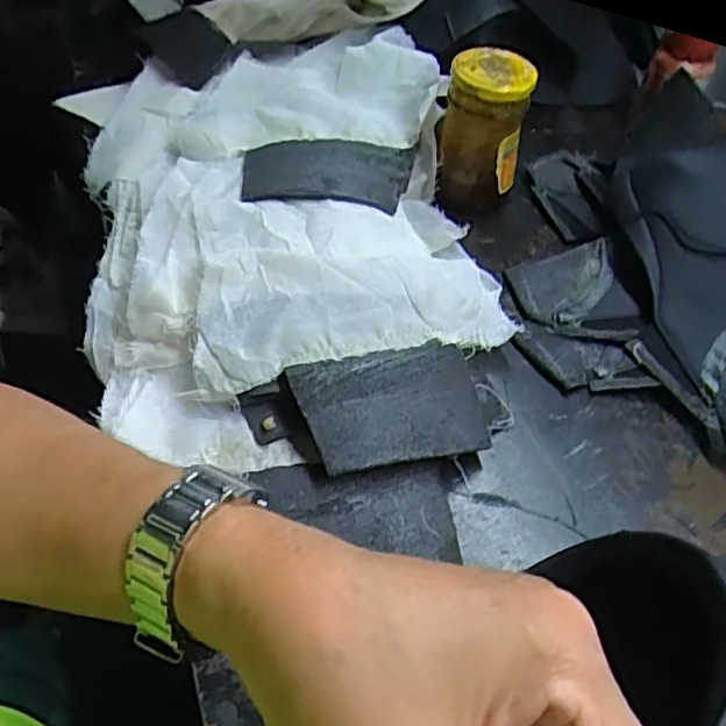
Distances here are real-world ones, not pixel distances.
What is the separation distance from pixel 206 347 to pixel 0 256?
1.774ft

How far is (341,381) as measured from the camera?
34.1cm

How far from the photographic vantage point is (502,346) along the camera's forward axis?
0.42m

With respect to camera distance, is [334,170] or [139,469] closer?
[139,469]

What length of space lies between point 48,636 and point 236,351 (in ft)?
0.80

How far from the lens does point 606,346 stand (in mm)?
427

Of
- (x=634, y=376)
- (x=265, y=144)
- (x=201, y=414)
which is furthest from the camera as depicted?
(x=265, y=144)

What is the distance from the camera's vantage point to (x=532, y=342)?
425 millimetres

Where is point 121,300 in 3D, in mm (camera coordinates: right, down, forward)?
(-147, -38, 407)

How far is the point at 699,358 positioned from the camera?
40.0 centimetres

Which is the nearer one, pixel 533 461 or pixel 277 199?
pixel 533 461

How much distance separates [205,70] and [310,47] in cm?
9.6

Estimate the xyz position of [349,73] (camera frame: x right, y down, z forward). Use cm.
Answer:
(-1.1, -22.9, 52.9)

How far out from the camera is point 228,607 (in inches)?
6.53

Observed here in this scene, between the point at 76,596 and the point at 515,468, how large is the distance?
24.1cm

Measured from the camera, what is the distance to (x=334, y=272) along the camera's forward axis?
380 mm

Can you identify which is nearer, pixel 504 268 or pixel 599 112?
pixel 504 268

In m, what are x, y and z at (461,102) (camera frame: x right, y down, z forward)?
(0.066, -0.174, 0.447)

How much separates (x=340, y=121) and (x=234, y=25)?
7.03 inches

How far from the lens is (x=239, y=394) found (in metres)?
0.35

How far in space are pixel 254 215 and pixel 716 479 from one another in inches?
12.41

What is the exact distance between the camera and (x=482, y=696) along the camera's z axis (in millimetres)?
152

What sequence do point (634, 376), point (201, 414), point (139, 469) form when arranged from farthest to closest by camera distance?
1. point (634, 376)
2. point (201, 414)
3. point (139, 469)
